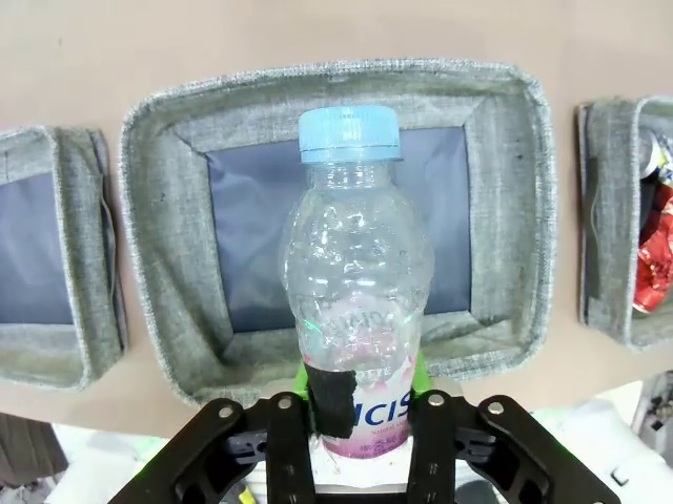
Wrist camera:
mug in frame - no
the point at <318, 149> camera depth - 10cm
depth to the point at <242, 339> - 32cm
bottle visible - yes
